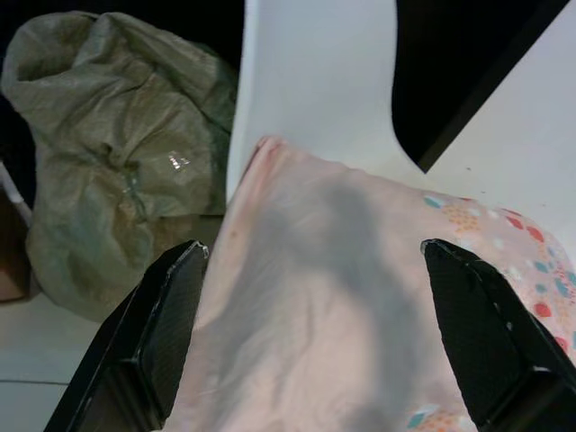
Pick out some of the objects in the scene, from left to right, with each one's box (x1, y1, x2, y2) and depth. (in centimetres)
- brown cardboard box: [0, 188, 31, 302], 74.4 cm
- green plastic bag: [2, 13, 237, 320], 50.9 cm
- pink floral cloth: [165, 138, 576, 432], 38.5 cm

